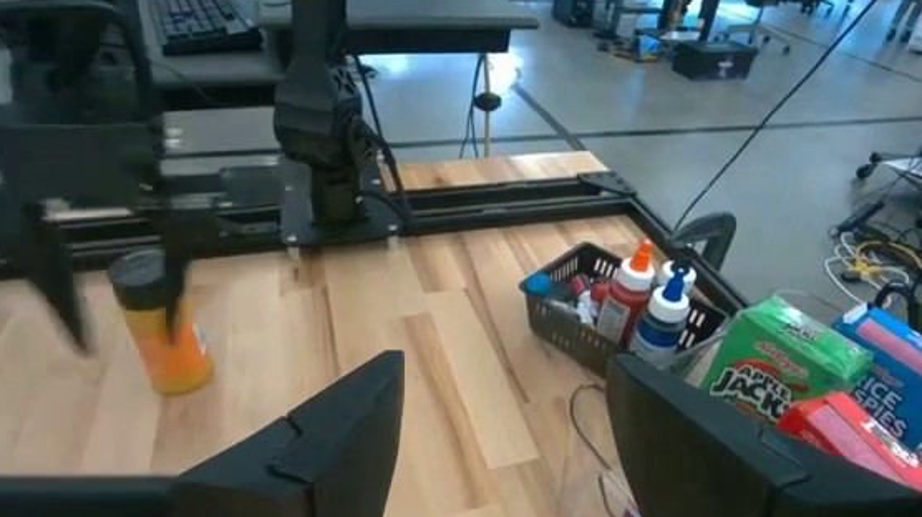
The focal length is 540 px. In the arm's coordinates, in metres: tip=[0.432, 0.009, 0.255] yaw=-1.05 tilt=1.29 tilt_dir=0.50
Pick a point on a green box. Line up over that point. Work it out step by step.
Green box: at (786, 360)
Going straight down, the gripper lands: below the picture
Offset right in the picture ≈ 0.208 m
Offset up in the picture ≈ 0.171 m
Picture right, in the arm's axes = (cos(yaw), sin(yaw)) = (cos(-1.05), sin(-1.05)) = (0.498, -0.867)
Picture up, in the arm's axes = (-sin(yaw), cos(yaw)) = (0.867, 0.498)
Move = offset right * picture right + offset up * picture up = 0.208 * (0.498, -0.867) + 0.171 * (0.867, 0.498) = (0.252, -0.095) m
New position = tip + move = (0.432, 0.009) + (0.252, -0.095) = (0.684, -0.086) m
Length of the move = sqrt(0.252^2 + (-0.095)^2) = 0.269 m
Lined up already (within 0.02 m)? 0.269 >= 0.02, so no
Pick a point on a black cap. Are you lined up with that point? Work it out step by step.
Black cap: at (148, 287)
Going straight down, the gripper lands: below the picture
Offset right in the picture ≈ -0.207 m
Offset up in the picture ≈ 0.195 m
Picture right, in the arm's axes = (cos(yaw), sin(yaw)) = (cos(-1.05), sin(-1.05)) = (0.498, -0.867)
Picture up, in the arm's axes = (-sin(yaw), cos(yaw)) = (0.867, 0.498)
Move = offset right * picture right + offset up * picture up = -0.207 * (0.498, -0.867) + 0.195 * (0.867, 0.498) = (0.066, 0.277) m
New position = tip + move = (0.432, 0.009) + (0.066, 0.277) = (0.498, 0.286) m
Length of the move = sqrt(0.066^2 + 0.277^2) = 0.285 m
Lined up (within 0.02 m)? 0.285 >= 0.02, so no
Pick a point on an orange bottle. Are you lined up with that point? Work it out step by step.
Orange bottle: at (178, 362)
Going straight down, the gripper lands: below the picture
Offset right in the picture ≈ -0.216 m
Offset up in the picture ≈ 0.210 m
Picture right, in the arm's axes = (cos(yaw), sin(yaw)) = (cos(-1.05), sin(-1.05)) = (0.498, -0.867)
Picture up, in the arm's axes = (-sin(yaw), cos(yaw)) = (0.867, 0.498)
Move = offset right * picture right + offset up * picture up = -0.216 * (0.498, -0.867) + 0.210 * (0.867, 0.498) = (0.075, 0.292) m
New position = tip + move = (0.432, 0.009) + (0.075, 0.292) = (0.507, 0.301) m
Length of the move = sqrt(0.075^2 + 0.292^2) = 0.301 m
Lined up (within 0.02 m)? 0.301 >= 0.02, so no
